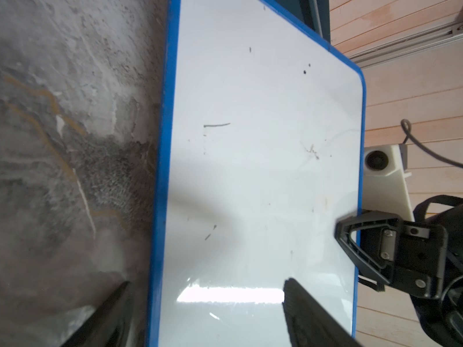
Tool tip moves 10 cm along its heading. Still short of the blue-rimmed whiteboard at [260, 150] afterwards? no
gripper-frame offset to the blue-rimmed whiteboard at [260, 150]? Move the gripper 4 cm right, 4 cm up and 7 cm forward.
